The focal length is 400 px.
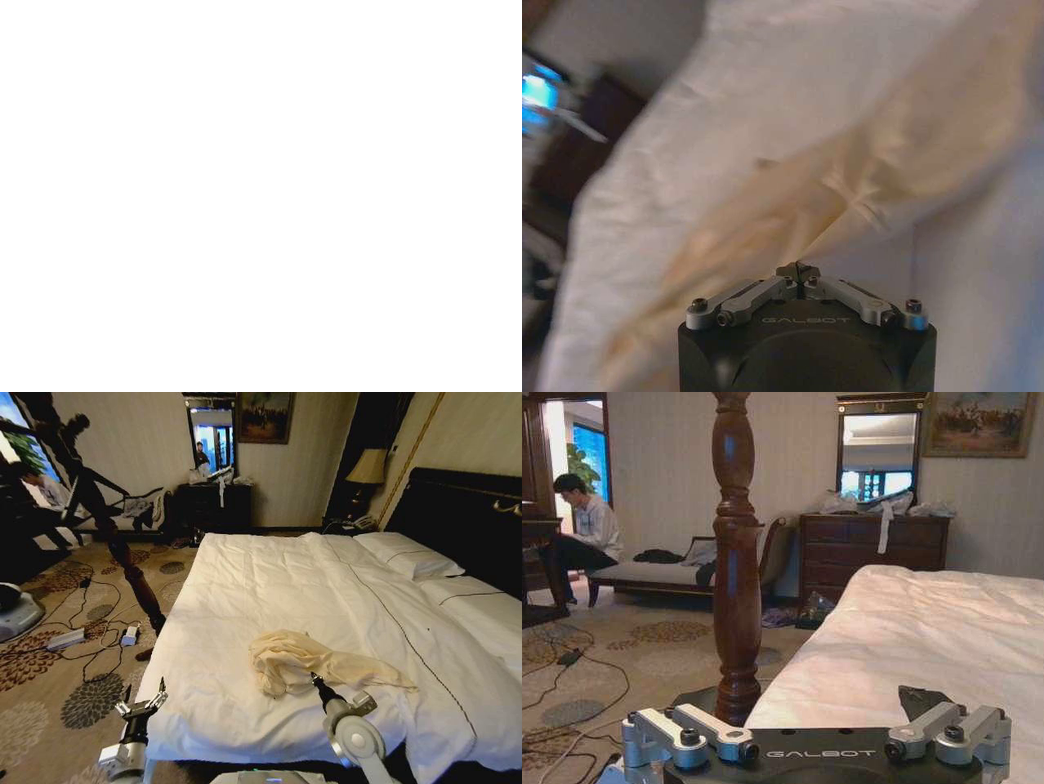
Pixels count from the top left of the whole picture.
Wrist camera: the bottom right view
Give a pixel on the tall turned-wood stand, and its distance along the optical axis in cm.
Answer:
(734, 549), 76.5 cm

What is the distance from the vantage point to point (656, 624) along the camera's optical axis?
121.42 inches

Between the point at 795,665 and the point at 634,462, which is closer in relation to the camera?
the point at 795,665

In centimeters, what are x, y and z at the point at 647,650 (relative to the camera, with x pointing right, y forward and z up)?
(-85.8, 249.8, -39.9)

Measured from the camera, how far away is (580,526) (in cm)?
346.1

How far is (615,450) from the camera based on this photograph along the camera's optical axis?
4.148 metres

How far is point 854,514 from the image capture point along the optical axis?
3187 mm

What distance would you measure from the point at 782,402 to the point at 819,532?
132.3 centimetres

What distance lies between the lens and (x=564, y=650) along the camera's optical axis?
2.459 m

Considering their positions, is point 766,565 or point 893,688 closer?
point 893,688

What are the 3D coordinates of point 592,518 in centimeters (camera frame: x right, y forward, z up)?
(-163.3, 343.6, 58.9)

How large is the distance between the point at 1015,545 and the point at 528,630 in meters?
3.903

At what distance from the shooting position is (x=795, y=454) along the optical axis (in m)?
3.689

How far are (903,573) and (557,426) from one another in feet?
14.845

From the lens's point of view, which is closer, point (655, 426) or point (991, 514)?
point (991, 514)

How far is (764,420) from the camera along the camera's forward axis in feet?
12.183

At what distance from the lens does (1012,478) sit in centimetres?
327.4

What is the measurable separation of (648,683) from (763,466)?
2467mm
